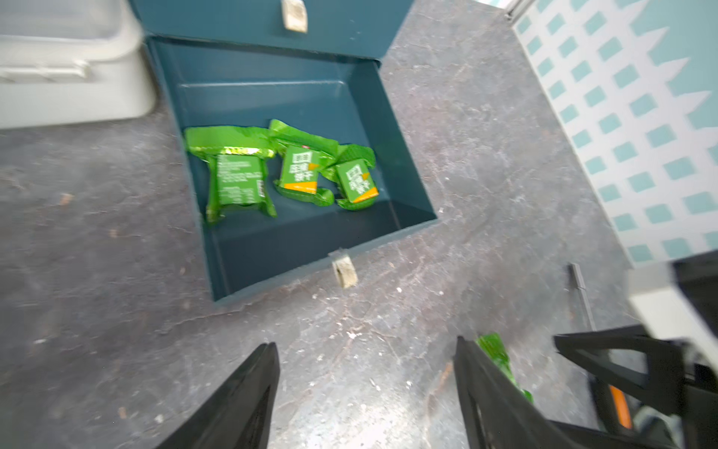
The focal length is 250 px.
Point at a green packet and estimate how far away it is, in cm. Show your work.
Position in the image: (238, 173)
Endpoints: (235, 155), (240, 209)
Apparent size = sqrt((240 - 235)^2 + (209 - 155)^2) = 54 px
Real size: about 4.6 cm
Distance from the camera = focal length * real size / apparent size = 250 * 4.6 / 54 = 21.3 cm
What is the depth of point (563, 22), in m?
0.55
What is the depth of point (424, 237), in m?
0.29
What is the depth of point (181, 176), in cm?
21.8
